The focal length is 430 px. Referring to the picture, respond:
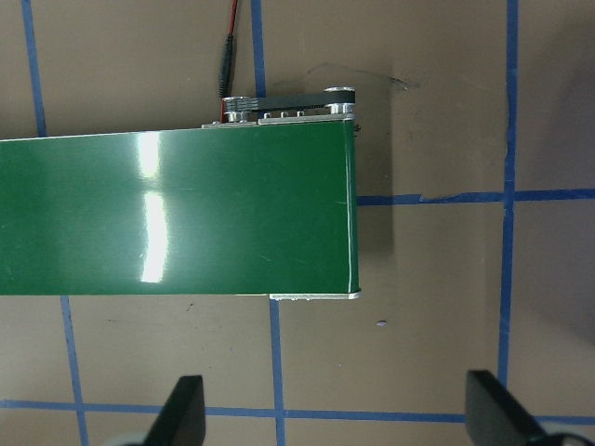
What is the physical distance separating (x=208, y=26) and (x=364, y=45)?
15.5cm

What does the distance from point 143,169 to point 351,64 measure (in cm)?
22.0

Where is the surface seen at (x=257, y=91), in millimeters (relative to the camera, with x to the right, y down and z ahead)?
(-45, -129, 430)

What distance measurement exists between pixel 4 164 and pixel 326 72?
32.0cm

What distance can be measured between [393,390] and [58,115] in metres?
0.468

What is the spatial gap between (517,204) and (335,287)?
198mm

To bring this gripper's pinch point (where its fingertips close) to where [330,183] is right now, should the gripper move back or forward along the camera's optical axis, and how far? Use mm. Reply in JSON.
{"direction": "forward", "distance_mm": 211}

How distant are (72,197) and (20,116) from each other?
0.142m

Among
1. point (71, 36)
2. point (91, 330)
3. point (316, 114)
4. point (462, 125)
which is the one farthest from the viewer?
point (91, 330)

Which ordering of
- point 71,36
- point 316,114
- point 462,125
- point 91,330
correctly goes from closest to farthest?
point 316,114
point 462,125
point 71,36
point 91,330

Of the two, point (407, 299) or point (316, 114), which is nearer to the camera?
point (316, 114)

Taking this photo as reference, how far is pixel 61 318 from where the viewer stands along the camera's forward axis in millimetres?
500

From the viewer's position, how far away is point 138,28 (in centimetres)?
43.4

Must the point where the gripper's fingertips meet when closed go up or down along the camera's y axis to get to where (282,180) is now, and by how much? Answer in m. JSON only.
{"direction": "up", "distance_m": 0.095}

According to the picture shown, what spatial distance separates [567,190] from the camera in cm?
41.1

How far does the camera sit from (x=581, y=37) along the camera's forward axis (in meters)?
0.387

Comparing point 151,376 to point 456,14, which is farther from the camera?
point 151,376

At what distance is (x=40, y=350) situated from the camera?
51.1 cm

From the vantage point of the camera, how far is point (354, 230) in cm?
37.6

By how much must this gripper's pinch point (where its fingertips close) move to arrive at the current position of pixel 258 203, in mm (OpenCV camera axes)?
(-50, -75, 222)

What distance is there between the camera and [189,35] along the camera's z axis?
429 millimetres

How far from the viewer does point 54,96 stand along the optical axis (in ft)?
1.496

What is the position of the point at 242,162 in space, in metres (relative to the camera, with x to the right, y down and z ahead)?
(-0.053, -0.051, 0.377)

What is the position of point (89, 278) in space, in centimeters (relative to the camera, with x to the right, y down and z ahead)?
(-20.5, 5.6, 41.1)

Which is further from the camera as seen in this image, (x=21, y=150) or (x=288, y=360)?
(x=288, y=360)

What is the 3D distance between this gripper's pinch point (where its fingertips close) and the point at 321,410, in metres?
0.356

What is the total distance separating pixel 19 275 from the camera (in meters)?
0.421
